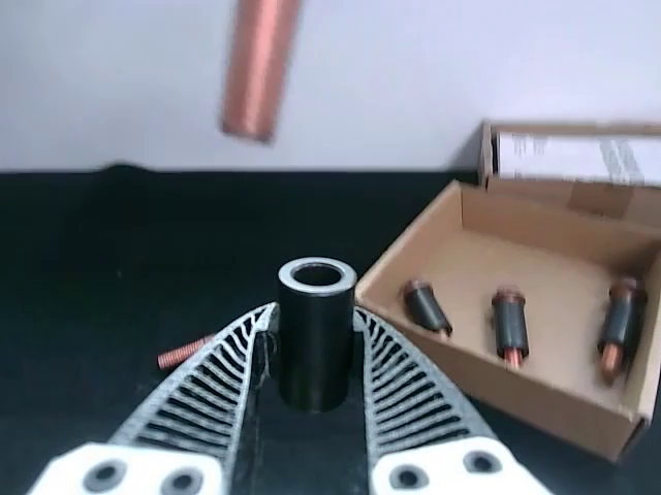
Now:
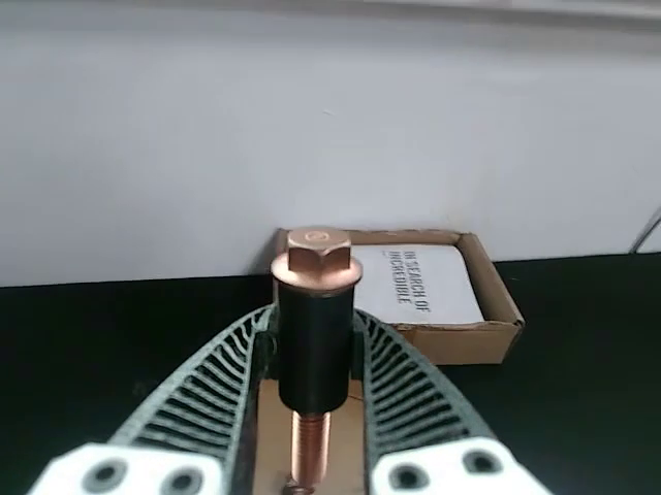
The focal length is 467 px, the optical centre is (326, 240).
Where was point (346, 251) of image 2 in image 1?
moved
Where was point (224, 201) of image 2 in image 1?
[433, 88]
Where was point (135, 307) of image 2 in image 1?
[347, 188]
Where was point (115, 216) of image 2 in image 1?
[338, 104]
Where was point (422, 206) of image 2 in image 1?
[638, 95]
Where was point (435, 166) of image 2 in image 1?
[655, 47]
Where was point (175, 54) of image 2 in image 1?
out of view
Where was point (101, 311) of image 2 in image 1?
[320, 189]
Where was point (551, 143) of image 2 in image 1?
out of view
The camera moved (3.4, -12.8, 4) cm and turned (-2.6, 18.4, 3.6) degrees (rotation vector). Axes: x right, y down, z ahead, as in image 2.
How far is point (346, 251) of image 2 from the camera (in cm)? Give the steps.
Same point in image 1: it moved, so can't triangulate
Depth ~ 11.6 cm
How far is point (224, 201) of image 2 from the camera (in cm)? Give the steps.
Same point in image 1: (433, 88)
Lens distortion: small
Without the rotation = (433, 88) rotated by (2.6, -18.4, -3.6) degrees = (271, 65)
Shift in y = 65 - 201 = -136 px
Pixels from centre = 65 - 240 = -175 px
Depth = (focal length * move down - pixels from centre * move ahead) / shift = (467 * (-12.8) - (-175) * 4) / (-136) = (-5977.6 - (-700)) / (-136) = -5277.6 / (-136) = 38.8 cm
